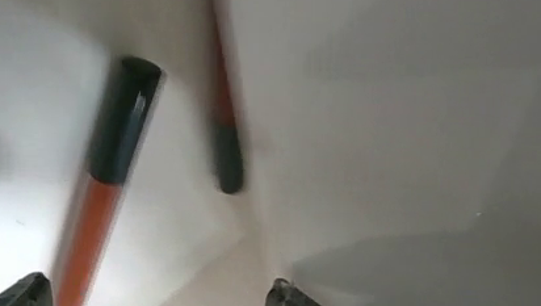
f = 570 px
Operator: Checking: how far is the point at [5, 46] from the point at [233, 175] in centimetres? Use a full sentence.
Robot: The distance separating the point at [5, 46] and the point at [233, 175] is roughly 13.1 cm.
Operator: which is nearer, the point at [11, 243] or the point at [5, 46]
Use a full sentence.
Robot: From the camera's viewpoint, the closer of the point at [11, 243] and the point at [5, 46] is the point at [5, 46].
Operator: Depth estimate for the point at [238, 289], please. (in centimetres) Use a full sentence.
Robot: The camera sees the point at [238, 289] at a depth of 28.8 cm.
Operator: depth from camera for the point at [184, 163]
(in centimetres) Use a full sentence.
Robot: The point at [184, 163] appears at a camera distance of 23.2 cm.
Operator: I'd like to know the distance between the point at [11, 243] and the point at [66, 189]. (in centimetres) Use a full sentence.
Robot: Taking depth into account, the point at [11, 243] and the point at [66, 189] are 2.8 cm apart.
Operator: How far back from the lens is the point at [233, 175] in centimetres? Use a full sentence.
Robot: Judging by eye, the point at [233, 175] is 25.9 cm from the camera.
Operator: How far away from the viewer does the point at [226, 189] sit in centimetres? Use a full sentence.
Robot: The point at [226, 189] lies at roughly 26.4 cm from the camera.
Operator: How far from the camera would you say the point at [66, 189] is in centimetres? Use a full sentence.
Robot: In this image, the depth of the point at [66, 189] is roughly 19.2 cm.
